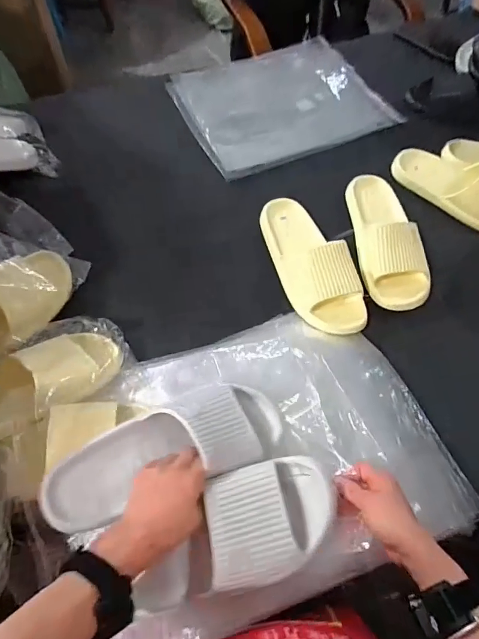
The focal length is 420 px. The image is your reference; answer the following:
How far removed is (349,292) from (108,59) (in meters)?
2.389

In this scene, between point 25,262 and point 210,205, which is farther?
point 210,205

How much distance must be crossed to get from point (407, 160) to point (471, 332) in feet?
1.146

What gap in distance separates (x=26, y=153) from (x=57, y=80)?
4.013ft

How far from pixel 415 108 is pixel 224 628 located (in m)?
0.946

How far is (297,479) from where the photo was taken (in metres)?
0.477

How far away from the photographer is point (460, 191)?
74.5 cm

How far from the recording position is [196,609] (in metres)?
0.442

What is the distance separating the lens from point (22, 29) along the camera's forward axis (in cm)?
147.2

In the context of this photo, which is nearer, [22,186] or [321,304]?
[321,304]

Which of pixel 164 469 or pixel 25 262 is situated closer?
pixel 164 469

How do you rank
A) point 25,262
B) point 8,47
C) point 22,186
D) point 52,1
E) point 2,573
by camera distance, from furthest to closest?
point 52,1
point 8,47
point 22,186
point 25,262
point 2,573

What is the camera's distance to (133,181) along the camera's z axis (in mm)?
799

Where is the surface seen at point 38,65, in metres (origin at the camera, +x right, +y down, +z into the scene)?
(-0.759, -0.960, 1.572)

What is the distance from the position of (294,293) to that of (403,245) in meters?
0.192

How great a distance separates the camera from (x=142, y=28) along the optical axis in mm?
2310

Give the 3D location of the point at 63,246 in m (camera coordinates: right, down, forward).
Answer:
(-0.284, -0.119, 0.673)

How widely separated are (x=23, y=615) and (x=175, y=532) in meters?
0.139

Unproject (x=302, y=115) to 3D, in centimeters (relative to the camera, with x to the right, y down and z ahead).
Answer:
(13.0, -41.9, 85.8)

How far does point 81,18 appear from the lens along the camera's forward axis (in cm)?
216.8

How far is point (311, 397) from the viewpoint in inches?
21.77

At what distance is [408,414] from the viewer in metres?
0.548

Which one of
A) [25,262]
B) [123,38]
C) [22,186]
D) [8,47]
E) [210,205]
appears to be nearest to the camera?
[25,262]
